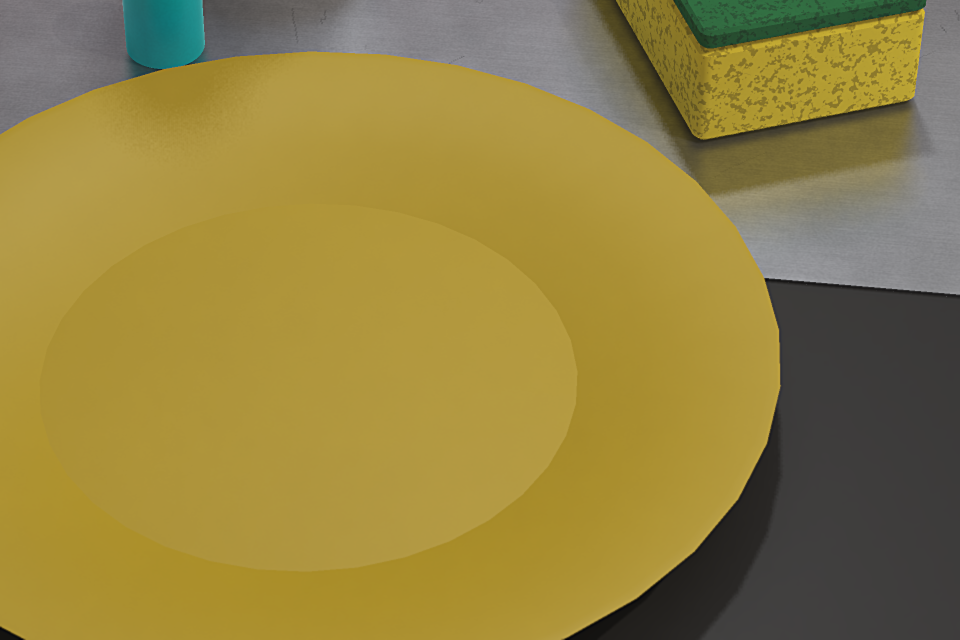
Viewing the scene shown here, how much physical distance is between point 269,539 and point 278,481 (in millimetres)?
19

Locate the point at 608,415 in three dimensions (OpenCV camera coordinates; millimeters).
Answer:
(32, 23, 779)

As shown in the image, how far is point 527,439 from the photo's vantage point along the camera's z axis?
2.550 ft

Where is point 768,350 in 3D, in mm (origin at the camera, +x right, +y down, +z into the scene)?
(71, 8, 783)

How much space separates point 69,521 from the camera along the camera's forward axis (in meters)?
0.750

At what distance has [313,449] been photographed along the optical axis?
774mm

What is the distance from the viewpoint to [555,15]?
2.995 feet

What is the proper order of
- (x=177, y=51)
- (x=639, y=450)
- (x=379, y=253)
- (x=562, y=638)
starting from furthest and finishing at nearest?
(x=177, y=51), (x=379, y=253), (x=639, y=450), (x=562, y=638)

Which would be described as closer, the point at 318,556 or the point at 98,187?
the point at 318,556

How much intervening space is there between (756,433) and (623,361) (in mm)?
47

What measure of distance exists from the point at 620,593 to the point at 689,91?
19.1 centimetres

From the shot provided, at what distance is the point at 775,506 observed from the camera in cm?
76.8

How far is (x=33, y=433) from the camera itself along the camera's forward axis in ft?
2.545

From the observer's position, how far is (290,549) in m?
0.749

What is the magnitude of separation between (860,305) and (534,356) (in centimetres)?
8.9

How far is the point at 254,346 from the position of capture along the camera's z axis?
0.801 m
